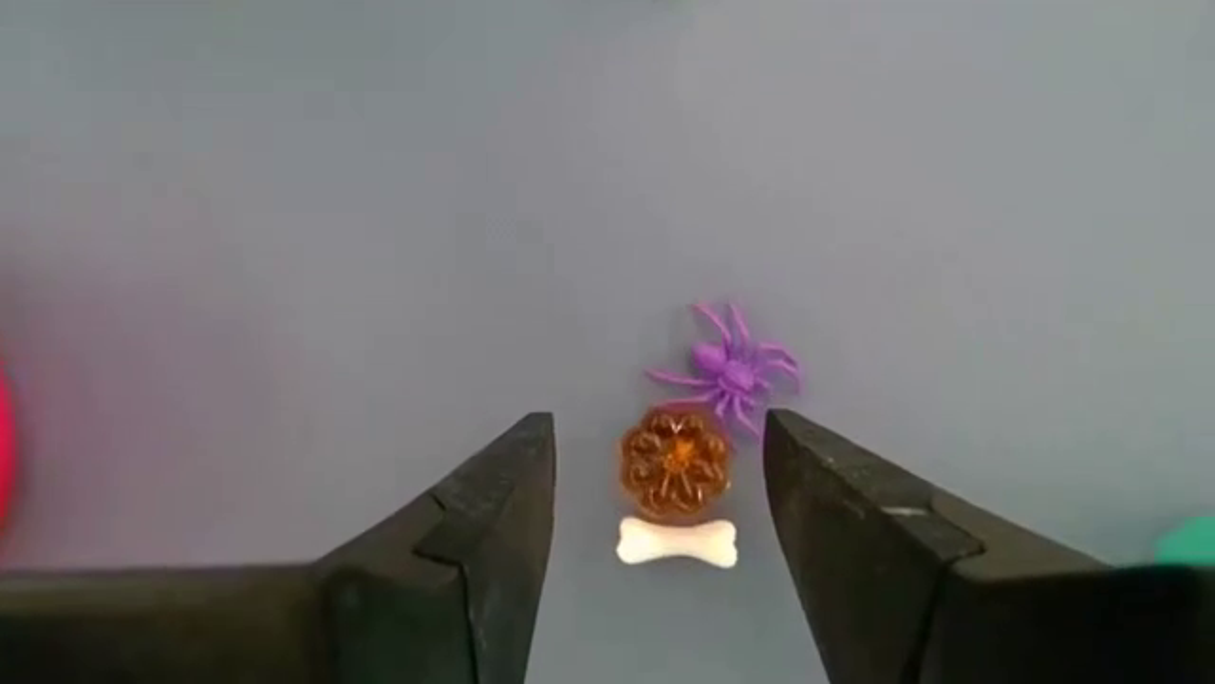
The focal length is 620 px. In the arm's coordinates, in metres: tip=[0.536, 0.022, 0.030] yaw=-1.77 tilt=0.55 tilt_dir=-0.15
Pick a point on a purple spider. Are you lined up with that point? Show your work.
Purple spider: pixel (735, 361)
Going straight down, the gripper lands at: (659, 446)
Gap right in the picture: about 0.018 m
Gap up in the picture: about 0.019 m
Picture right, in the arm's axes = (cos(yaw), sin(yaw)) = (cos(-1.77), sin(-1.77)) = (-0.198, -0.980)
Picture up, in the arm's axes = (-sin(yaw), cos(yaw)) = (0.980, -0.198)
Move = gap right * picture right + gap up * picture up = 0.018 * (-0.198, -0.980) + 0.019 * (0.980, -0.198) = (0.015, -0.021) m
Target = tip + move = (0.536, 0.022) + (0.015, -0.021) = (0.551, 0.001) m
Distance to move = sqrt(0.015^2 + (-0.021)^2) = 0.026 m
Lined up (within 0.02 m)? 0.026 >= 0.02, so no
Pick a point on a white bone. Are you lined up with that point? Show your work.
White bone: pixel (652, 542)
Going straight down, the gripper lands at: (659, 446)
Gap right in the picture: about -0.002 m
Gap up in the picture: about -0.020 m
Picture right, in the arm's axes = (cos(yaw), sin(yaw)) = (cos(-1.77), sin(-1.77)) = (-0.198, -0.980)
Picture up, in the arm's axes = (-sin(yaw), cos(yaw)) = (0.980, -0.198)
Move = gap right * picture right + gap up * picture up = -0.002 * (-0.198, -0.980) + (-0.020) * (0.980, -0.198) = (-0.019, 0.006) m
Target = tip + move = (0.536, 0.022) + (-0.019, 0.006) = (0.517, 0.028) m
Distance to move = sqrt((-0.019)^2 + 0.006^2) = 0.01992 m
Lined up (within 0.02 m)? 0.01992 < 0.02, so yes
